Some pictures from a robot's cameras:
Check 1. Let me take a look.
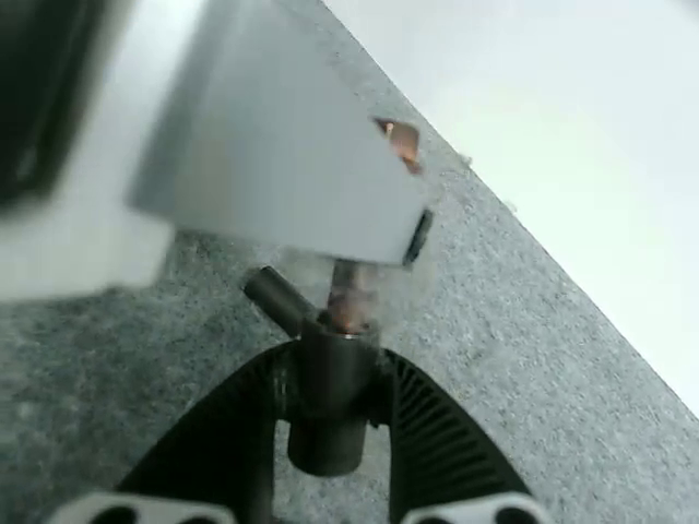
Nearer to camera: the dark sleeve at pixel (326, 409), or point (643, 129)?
The dark sleeve at pixel (326, 409) is closest.
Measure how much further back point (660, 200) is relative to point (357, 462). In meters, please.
Just about 0.267 m.
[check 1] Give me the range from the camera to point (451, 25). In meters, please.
About 0.465 m.
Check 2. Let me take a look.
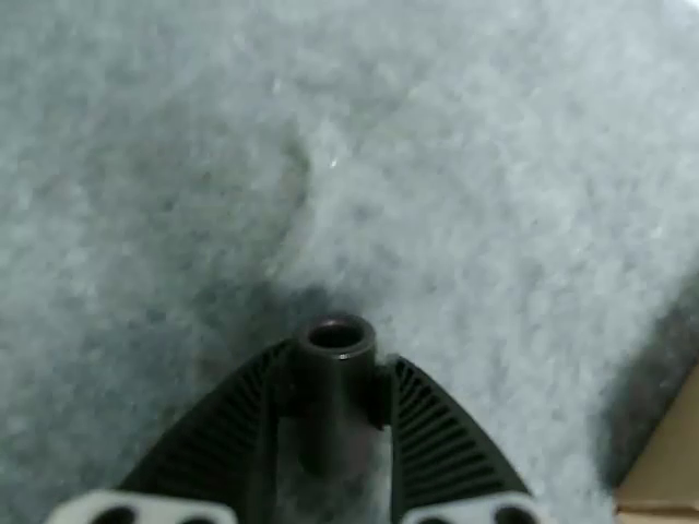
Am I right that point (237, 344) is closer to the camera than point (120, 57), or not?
Yes
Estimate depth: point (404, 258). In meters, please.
Depth: 0.189 m.
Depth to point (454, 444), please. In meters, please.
The depth is 0.092 m.
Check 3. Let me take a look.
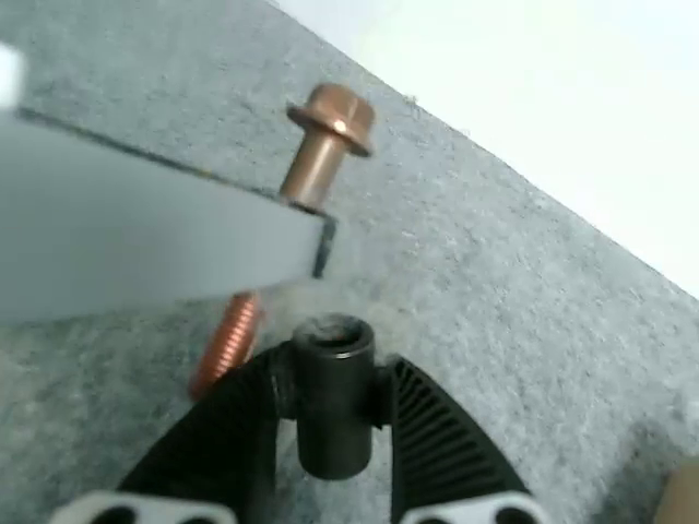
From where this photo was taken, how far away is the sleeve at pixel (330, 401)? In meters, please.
0.109 m or so.
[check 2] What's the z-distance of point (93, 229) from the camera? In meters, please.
Its depth is about 0.162 m.
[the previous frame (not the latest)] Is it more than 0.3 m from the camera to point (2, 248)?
No
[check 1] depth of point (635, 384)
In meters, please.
Estimated at 0.377 m.
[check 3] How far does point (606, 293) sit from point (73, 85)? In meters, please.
I'd say 0.392 m.
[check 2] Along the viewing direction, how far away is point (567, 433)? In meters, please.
Roughly 0.178 m from the viewpoint.
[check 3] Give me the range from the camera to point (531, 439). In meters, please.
Estimated at 0.247 m.
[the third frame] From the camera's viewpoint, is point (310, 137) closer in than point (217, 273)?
No
